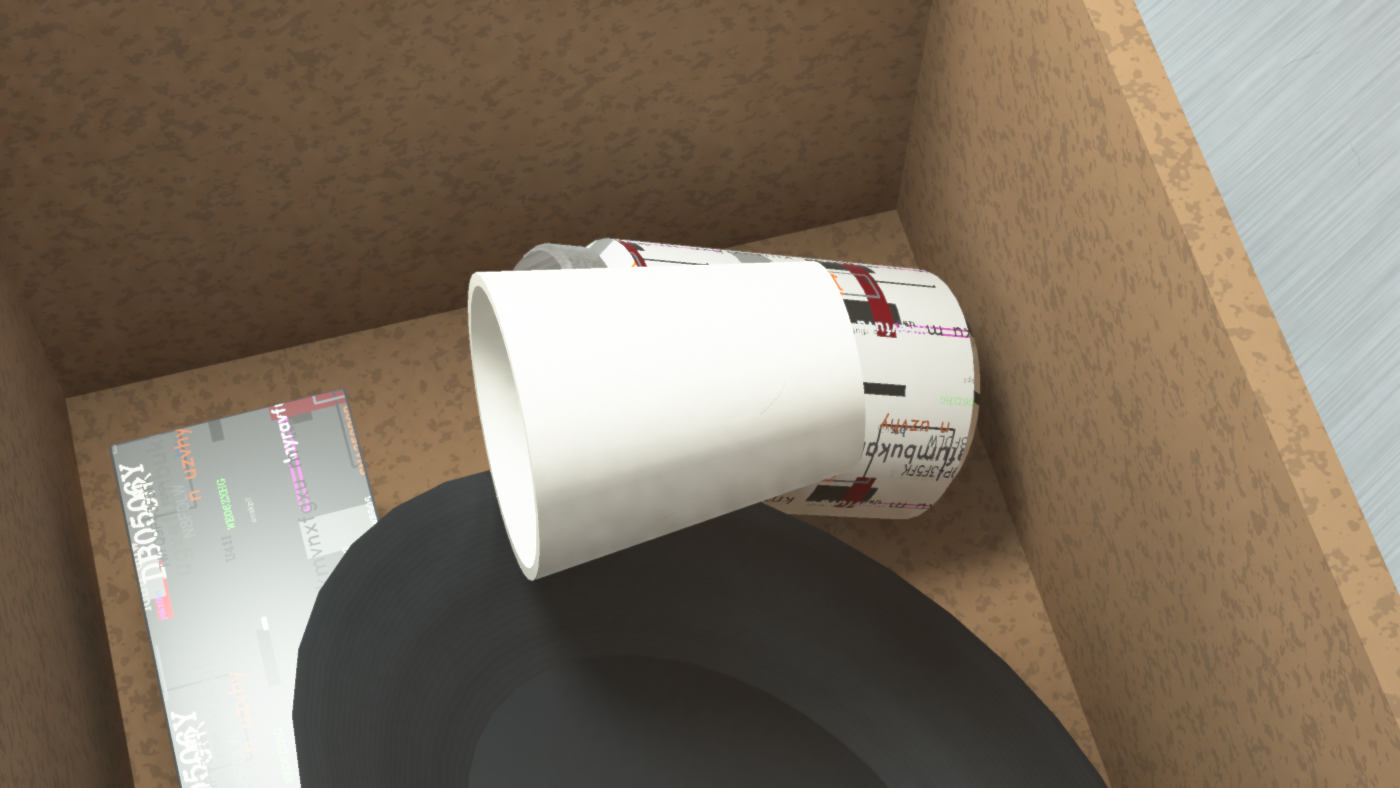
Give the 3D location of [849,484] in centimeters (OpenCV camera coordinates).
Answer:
(4.3, 2.6, 70.3)

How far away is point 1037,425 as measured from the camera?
0.708 metres

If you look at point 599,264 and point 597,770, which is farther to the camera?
point 599,264

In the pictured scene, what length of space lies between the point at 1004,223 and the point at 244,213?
0.220 meters

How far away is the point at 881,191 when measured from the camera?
80.0 cm

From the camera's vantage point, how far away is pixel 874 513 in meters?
0.724

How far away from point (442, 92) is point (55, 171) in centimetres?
10.8

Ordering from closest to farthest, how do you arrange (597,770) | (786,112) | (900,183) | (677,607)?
(597,770) < (677,607) < (786,112) < (900,183)

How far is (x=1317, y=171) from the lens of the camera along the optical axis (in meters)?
0.828

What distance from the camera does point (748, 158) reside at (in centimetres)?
76.1

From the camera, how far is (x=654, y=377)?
1.803 ft

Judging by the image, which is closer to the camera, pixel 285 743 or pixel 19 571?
pixel 19 571

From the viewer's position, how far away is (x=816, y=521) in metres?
0.759

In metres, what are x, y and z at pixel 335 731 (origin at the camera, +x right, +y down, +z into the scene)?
(-0.078, 0.073, 0.525)

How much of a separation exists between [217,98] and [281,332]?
0.129m

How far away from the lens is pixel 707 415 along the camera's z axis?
55.4 cm

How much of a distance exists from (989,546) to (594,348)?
244 mm

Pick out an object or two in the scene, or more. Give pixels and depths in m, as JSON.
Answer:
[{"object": "cup", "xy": [657, 398], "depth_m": 0.549}]
